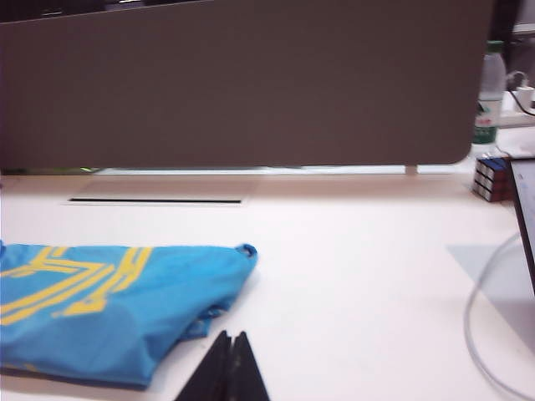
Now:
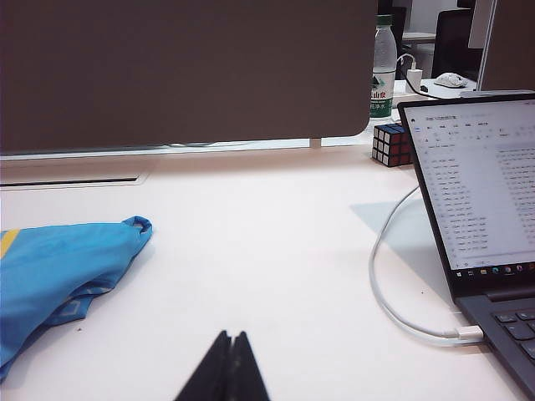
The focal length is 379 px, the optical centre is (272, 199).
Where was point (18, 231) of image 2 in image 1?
[152, 249]
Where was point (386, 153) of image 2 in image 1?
[488, 188]
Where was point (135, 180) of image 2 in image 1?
[239, 202]
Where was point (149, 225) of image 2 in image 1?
[255, 252]
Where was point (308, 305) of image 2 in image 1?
[401, 351]
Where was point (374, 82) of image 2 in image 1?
[479, 109]
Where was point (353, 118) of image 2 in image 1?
[453, 148]
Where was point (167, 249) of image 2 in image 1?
[270, 276]
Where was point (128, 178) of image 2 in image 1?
[233, 200]
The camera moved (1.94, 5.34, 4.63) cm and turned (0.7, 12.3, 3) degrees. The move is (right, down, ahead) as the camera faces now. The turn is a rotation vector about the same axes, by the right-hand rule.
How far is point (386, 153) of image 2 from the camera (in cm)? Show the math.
In image 1: (488, 188)
Lens distortion: small
Without the rotation = (488, 188) rotated by (-0.7, -12.3, -3) degrees = (390, 185)
Disparity in y = 185 - 153 = 32 px
Pixels from centre = 185 - 199 = -14 px
Depth = (focal length × move down - pixels from centre × move ahead) / disparity = (379 × 5.34 - (-14) × 4.63) / 32 = (2023.86 - (-64.82)) / 32 = 2088.68 / 32 = 65.3 cm
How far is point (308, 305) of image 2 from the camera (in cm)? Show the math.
In image 1: (401, 351)
Lens distortion: small
Without the rotation = (401, 351) rotated by (-0.7, -12.3, -3) degrees = (323, 344)
Disparity in y = 344 - 305 = 39 px
Pixels from centre = 344 - 199 = 145 px
Depth = (focal length × move down - pixels from centre × move ahead) / disparity = (379 × 5.34 - 145 × 4.63) / 39 = (2023.86 - 671.35) / 39 = 1352.51 / 39 = 34.7 cm
